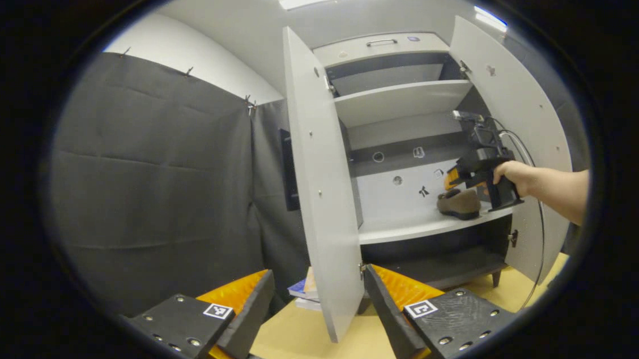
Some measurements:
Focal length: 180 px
Operator: depth of the spot at pixel <433, 97>
Robot: about 0.456 m
Operator: What's the camera's distance to the shoe cabinet seen at <404, 103>?
Robot: about 0.534 m
Operator: If you measured straight from the spot at pixel <405, 88> to the shoe cabinet seen at <404, 103> with a ruler, what would you get?
Robot: about 0.111 m
Operator: How long would a straight line from the spot at pixel <433, 97> to the spot at pixel <403, 55> be?
Robot: about 0.198 m
Operator: I need to know: is the spot at pixel <397, 69> over 1 m from the camera? (yes/no)
Robot: no
Operator: Compute the depth of the spot at pixel <402, 182> in camera coordinates.
Robot: about 0.661 m
Operator: Identify whichever of the spot at pixel <403, 55> and the spot at pixel <443, 235> lies farther from the camera.
Robot: the spot at pixel <443, 235>
